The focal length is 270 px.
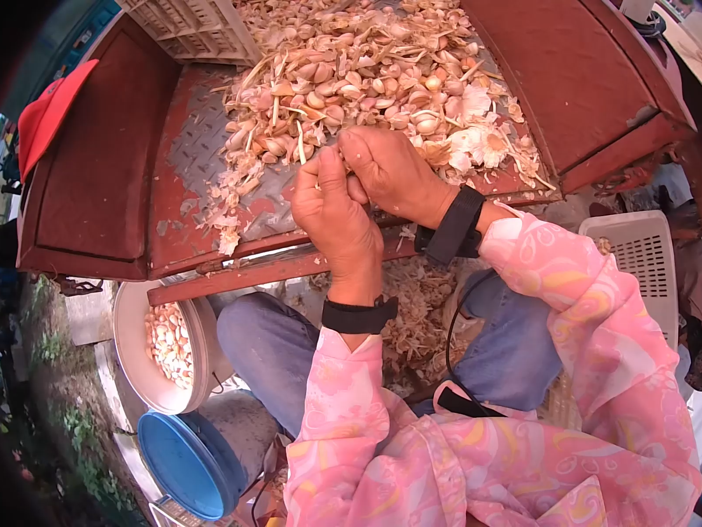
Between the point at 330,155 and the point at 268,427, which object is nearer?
the point at 330,155

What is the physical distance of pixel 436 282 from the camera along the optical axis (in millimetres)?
652

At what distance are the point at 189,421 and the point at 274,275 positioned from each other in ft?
1.504

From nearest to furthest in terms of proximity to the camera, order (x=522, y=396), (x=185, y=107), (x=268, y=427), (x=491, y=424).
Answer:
(x=491, y=424), (x=522, y=396), (x=185, y=107), (x=268, y=427)

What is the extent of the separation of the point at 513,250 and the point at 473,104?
22.0cm

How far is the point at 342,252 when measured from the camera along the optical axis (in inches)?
8.40

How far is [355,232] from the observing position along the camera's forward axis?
0.687ft

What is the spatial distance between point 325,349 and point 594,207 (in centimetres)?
97.9

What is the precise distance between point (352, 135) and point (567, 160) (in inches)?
10.11

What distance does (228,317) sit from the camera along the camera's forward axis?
1.106 ft

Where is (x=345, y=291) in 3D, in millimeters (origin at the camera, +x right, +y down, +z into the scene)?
(-5, 23, 226)

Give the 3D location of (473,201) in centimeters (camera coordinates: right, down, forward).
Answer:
(9.8, -5.1, 20.0)

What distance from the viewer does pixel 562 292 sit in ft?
0.587

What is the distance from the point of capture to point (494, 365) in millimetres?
299

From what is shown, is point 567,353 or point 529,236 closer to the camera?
point 529,236

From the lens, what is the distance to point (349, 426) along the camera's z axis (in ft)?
0.778

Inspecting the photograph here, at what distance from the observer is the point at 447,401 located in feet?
1.022

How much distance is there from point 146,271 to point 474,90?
0.552m

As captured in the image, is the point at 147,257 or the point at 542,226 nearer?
the point at 542,226

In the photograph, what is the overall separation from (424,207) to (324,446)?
9.44 inches

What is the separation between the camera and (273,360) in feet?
1.082

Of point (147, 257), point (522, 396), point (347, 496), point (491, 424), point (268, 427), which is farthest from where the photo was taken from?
point (268, 427)

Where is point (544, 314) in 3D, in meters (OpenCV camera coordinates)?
(0.212, 0.057, 0.239)
